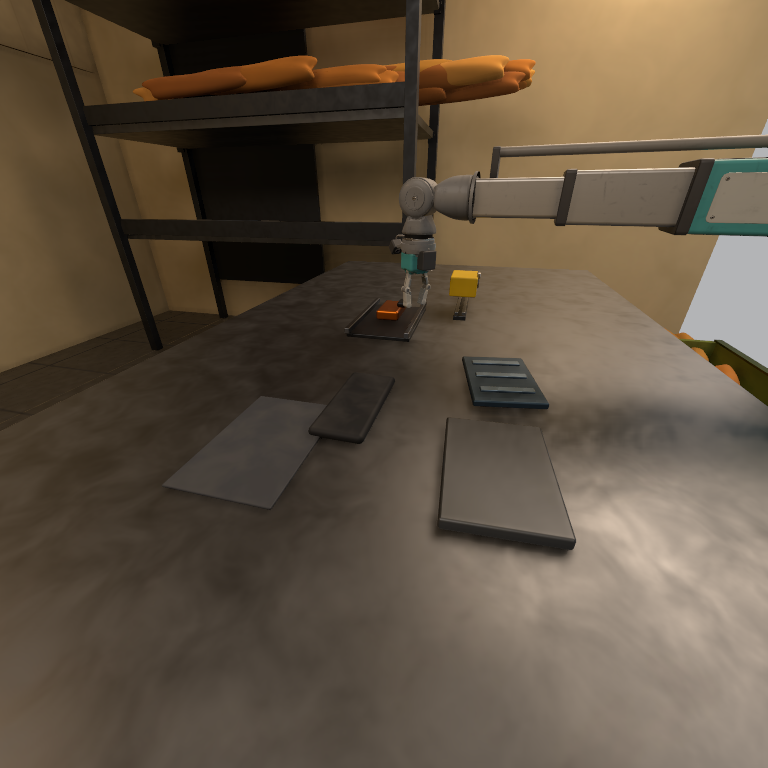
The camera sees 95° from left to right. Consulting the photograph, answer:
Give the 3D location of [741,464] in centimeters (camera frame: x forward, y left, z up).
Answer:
(37.4, -38.0, -8.6)

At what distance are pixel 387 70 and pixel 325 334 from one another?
1.709 meters

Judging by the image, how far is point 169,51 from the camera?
2.470 metres

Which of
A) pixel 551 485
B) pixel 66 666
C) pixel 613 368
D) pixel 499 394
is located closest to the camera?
pixel 66 666

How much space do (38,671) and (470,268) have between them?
141.4 cm

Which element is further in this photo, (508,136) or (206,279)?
(206,279)

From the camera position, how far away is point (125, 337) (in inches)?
114.52

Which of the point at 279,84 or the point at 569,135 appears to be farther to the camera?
the point at 569,135

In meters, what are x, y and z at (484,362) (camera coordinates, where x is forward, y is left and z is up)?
(0.570, -0.163, 0.035)

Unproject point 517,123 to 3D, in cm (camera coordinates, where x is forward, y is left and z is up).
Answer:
(222.4, -84.4, 164.7)

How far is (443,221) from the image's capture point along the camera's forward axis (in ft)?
8.489

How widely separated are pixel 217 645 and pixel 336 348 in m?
0.494

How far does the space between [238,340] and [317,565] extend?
53.7 cm

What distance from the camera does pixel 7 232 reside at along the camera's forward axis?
7.528 ft

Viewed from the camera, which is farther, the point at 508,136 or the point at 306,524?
the point at 508,136

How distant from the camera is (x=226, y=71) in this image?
1730mm

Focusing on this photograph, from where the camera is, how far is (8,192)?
7.470ft

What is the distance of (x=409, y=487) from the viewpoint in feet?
1.138

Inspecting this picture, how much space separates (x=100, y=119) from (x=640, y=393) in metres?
2.903

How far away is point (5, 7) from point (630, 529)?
12.991 ft

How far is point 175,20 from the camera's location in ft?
6.875

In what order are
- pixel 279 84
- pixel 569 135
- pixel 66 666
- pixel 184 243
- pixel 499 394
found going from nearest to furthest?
pixel 66 666
pixel 499 394
pixel 279 84
pixel 569 135
pixel 184 243

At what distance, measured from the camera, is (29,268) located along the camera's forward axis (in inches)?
95.63
